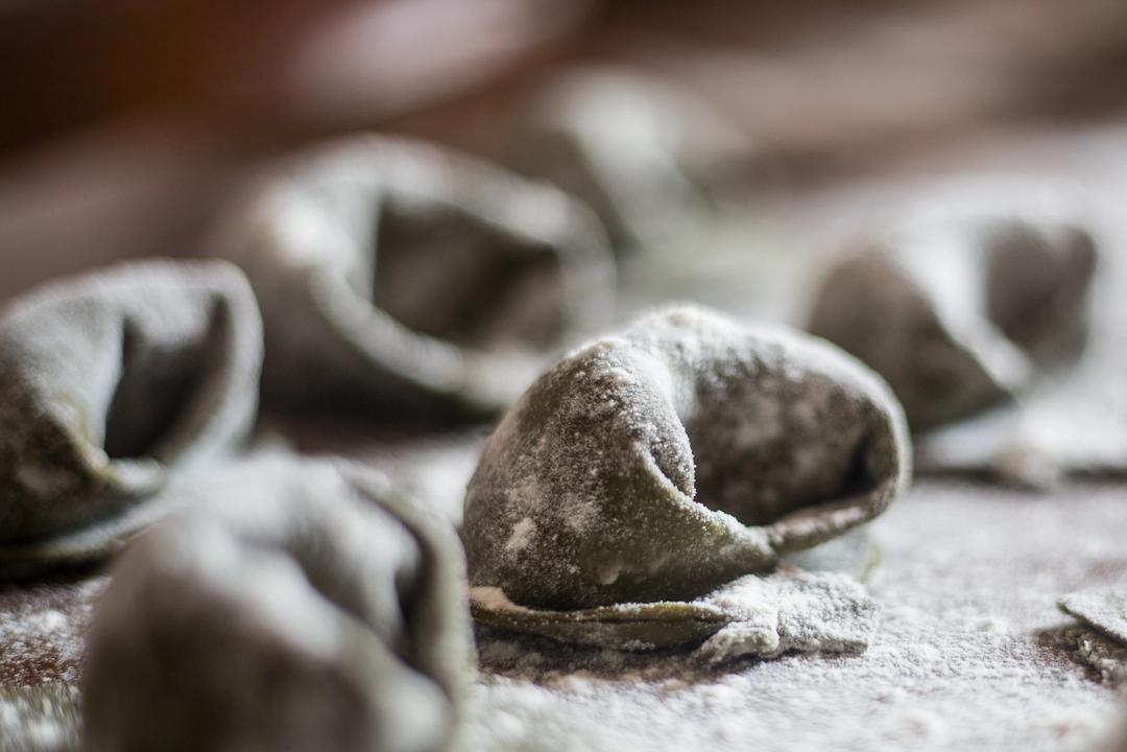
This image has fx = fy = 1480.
- please estimate depth for the flour-dusted dumpling located at <674, 472>
In metres, please. Leave out the unit.
= 0.123
- How much is the distance from the flour-dusted dumpling located at <674, 472> to pixel <754, 475> in metres? Leave out the unit.
= 0.015
- depth of pixel <754, 475>
In metres, please. Leave out the unit.
= 0.135
- the depth at pixel <600, 393> in metres? Leave out the unit.
= 0.122
- Is pixel <879, 442> less than 0.18 metres away from where the picture was taken? (Y/N)
= Y
- Does the gap between the lens and pixel <80, 347> exceed 0.076 metres? (Y/N)
= Y
